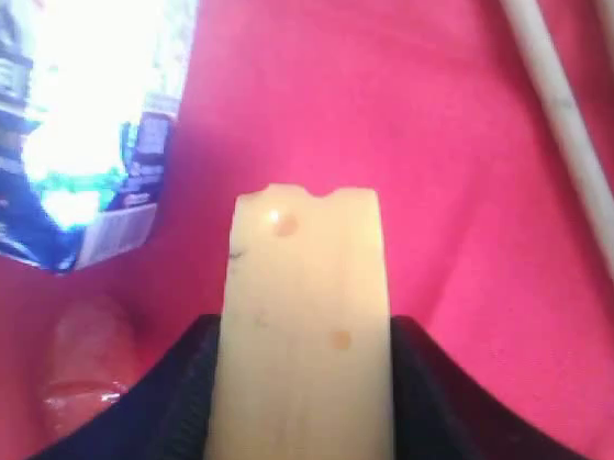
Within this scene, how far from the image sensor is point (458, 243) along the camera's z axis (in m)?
0.148

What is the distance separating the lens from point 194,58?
0.150 meters

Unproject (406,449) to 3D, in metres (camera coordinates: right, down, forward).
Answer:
(0.018, 0.040, 0.101)

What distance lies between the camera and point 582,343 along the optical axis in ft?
0.483

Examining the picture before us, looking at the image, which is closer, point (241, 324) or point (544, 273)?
point (241, 324)

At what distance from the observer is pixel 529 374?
151 millimetres

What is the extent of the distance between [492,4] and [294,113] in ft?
0.186

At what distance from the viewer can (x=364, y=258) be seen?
0.357 ft

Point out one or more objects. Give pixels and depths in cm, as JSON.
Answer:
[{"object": "cheese", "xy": [304, 293], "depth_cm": 10.3}]

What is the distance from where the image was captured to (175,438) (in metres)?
0.077

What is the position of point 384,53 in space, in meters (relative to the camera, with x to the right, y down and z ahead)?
(0.020, -0.046, 0.141)

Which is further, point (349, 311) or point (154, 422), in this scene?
point (349, 311)

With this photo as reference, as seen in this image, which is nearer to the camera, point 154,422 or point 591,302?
point 154,422

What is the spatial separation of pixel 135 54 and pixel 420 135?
74 mm

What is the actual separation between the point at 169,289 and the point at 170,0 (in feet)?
0.275

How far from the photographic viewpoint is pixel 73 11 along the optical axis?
0.107 metres

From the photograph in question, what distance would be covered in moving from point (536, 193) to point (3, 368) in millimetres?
172

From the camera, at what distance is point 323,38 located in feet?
0.468
